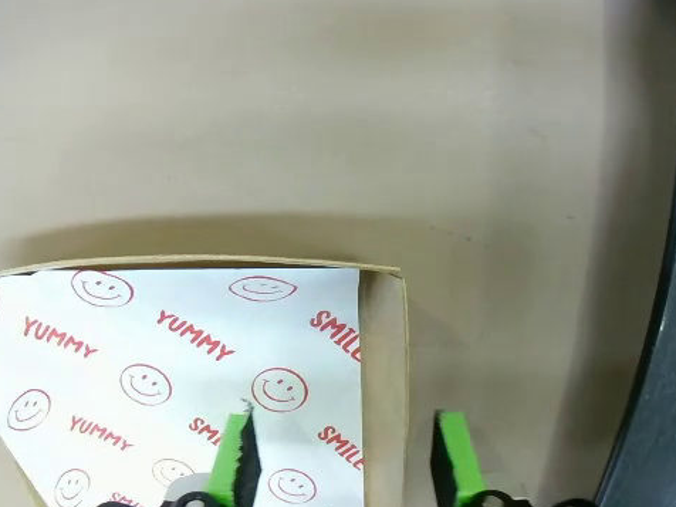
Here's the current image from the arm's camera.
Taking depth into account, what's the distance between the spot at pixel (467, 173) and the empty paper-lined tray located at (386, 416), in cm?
7.7 cm.
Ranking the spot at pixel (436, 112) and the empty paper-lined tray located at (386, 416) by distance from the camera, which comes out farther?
The empty paper-lined tray located at (386, 416).
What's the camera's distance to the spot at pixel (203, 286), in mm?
135 mm.
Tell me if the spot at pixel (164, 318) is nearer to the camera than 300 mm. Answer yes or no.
Yes.
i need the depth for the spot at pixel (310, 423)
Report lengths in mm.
165 mm.
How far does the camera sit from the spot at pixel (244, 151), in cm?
13.7 cm.
